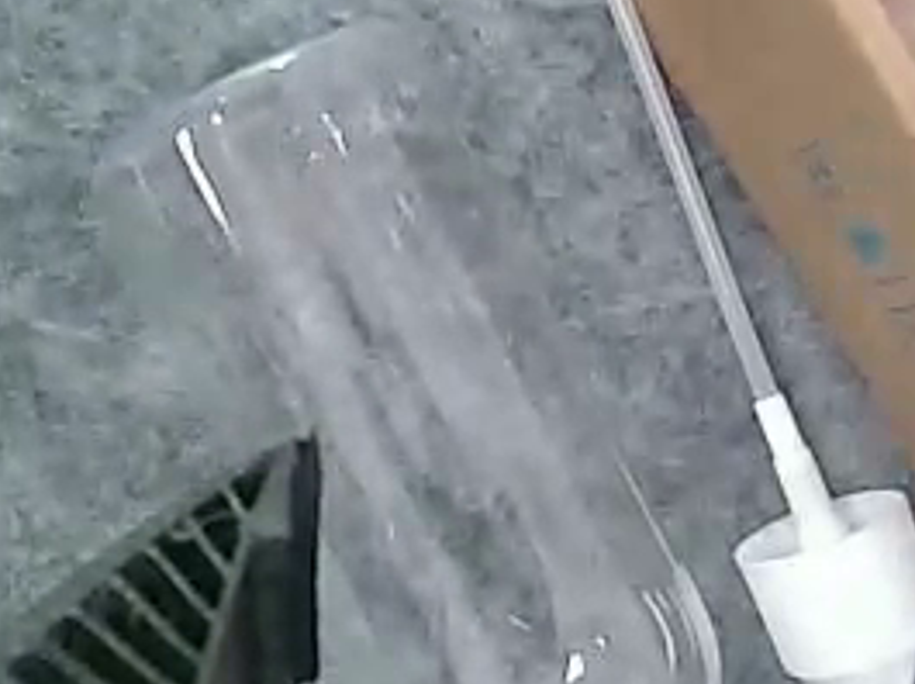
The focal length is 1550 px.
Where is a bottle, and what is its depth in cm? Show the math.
Pixel: (305, 198)
Edges: (339, 574), (605, 442)
Size in pixels = √((605 − 339)² + (574 − 442)²) = 297 px
Actual size ≈ 4.3 cm
Depth = focal length × actual size ÷ size in pixels = 1550 × 4.3 ÷ 297 = 22.4 cm
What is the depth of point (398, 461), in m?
0.22
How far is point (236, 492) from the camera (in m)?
0.13
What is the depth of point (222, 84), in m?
0.23
